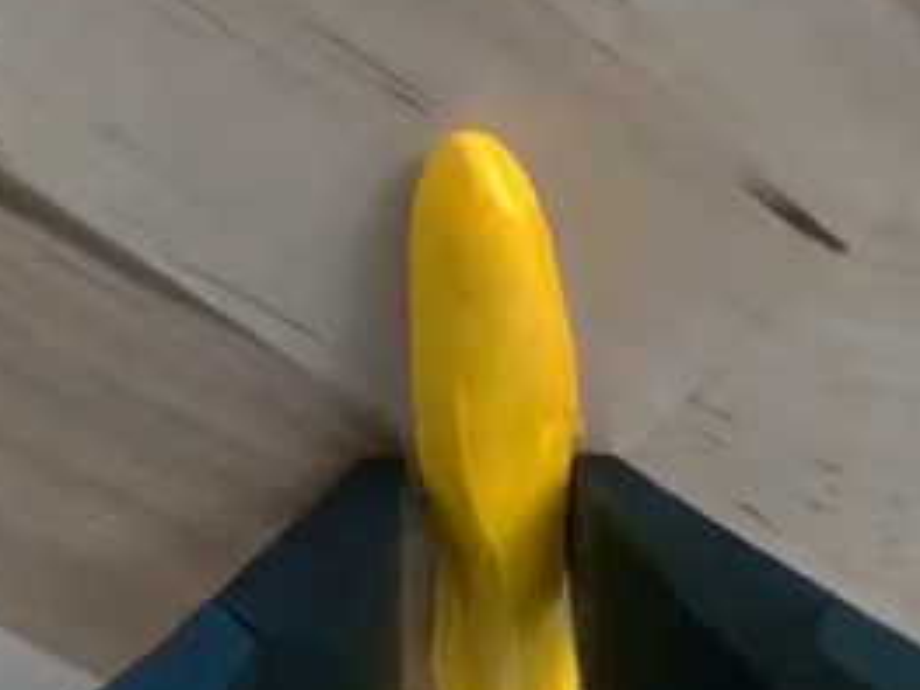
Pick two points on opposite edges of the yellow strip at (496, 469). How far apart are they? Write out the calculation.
Real span ≈ 1.4 cm
Endpoints: (418, 474), (572, 465)
Span in pixels = √((572 - 418)² + (474 - 465)²) = 154 px
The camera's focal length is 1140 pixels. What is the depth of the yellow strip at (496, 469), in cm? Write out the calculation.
Depth = focal length × real span / span in pixels = 1140 × 1.4 / 154 = 10.4 cm
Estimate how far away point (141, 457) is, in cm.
11.1
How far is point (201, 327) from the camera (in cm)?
10.5
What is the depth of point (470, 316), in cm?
9.5
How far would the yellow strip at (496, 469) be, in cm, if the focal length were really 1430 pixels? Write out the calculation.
Depth = focal length × real span / span in pixels = 1430 × 1.4 / 154 = 13.0 cm
